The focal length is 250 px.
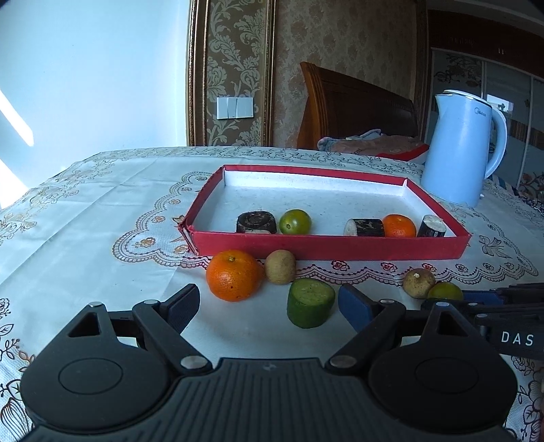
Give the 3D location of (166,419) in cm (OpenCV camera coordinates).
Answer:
(-2.1, 4.0, 3.8)

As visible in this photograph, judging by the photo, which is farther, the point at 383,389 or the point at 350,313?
the point at 350,313

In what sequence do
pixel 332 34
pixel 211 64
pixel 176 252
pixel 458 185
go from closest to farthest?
pixel 176 252 → pixel 458 185 → pixel 211 64 → pixel 332 34

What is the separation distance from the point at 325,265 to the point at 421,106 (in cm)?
323.8

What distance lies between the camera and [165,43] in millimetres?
686

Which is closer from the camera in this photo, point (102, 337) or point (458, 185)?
point (102, 337)

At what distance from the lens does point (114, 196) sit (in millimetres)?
361

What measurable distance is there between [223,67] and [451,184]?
87.3 cm

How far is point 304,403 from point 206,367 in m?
0.028

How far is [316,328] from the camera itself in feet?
0.564

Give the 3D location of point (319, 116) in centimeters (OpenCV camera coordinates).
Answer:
(25.3, -55.2, 118.6)

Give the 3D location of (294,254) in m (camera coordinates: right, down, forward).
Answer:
(0.024, 0.027, 0.238)

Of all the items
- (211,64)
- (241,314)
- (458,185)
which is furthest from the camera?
(211,64)

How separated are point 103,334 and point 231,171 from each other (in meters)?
0.344

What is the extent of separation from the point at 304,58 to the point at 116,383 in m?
1.448

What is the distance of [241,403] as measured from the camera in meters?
0.046

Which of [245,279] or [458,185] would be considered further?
[458,185]

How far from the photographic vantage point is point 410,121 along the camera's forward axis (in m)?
2.152

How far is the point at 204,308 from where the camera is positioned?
0.183 m

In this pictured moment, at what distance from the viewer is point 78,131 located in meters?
0.648

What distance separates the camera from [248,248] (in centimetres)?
23.0

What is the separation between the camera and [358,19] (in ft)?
4.143

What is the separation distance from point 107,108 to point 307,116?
946mm
